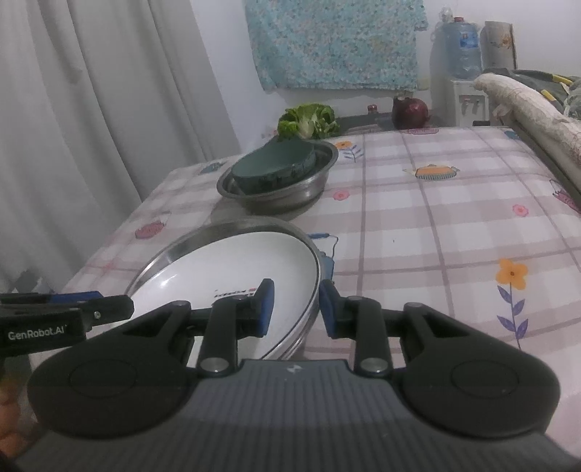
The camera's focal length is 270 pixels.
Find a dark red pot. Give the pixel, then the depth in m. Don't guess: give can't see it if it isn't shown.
x=410, y=113, 0.55 m
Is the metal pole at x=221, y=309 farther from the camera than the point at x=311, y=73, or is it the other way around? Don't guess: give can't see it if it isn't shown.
can't see it
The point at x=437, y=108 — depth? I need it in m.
1.71 m.
